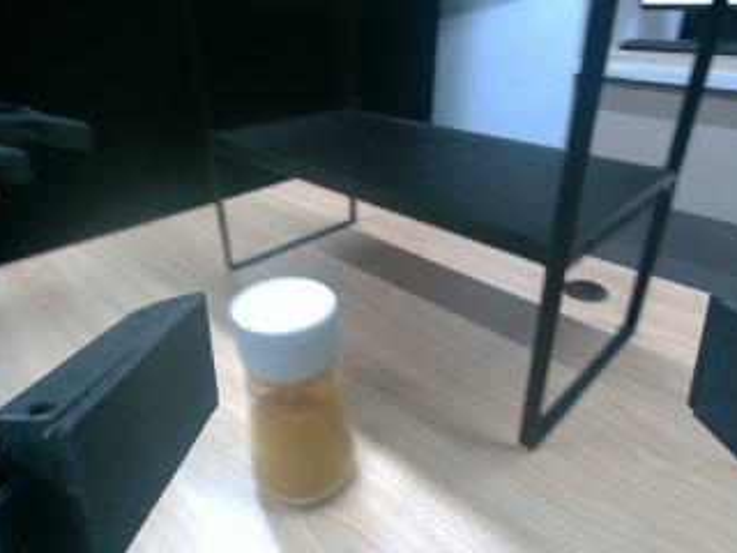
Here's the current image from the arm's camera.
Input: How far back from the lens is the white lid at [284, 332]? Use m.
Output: About 0.296 m
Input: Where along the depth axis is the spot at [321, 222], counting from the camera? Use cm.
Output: About 85.0 cm
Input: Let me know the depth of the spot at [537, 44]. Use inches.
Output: About 63.6 in
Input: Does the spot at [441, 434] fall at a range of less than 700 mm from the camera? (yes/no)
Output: Yes
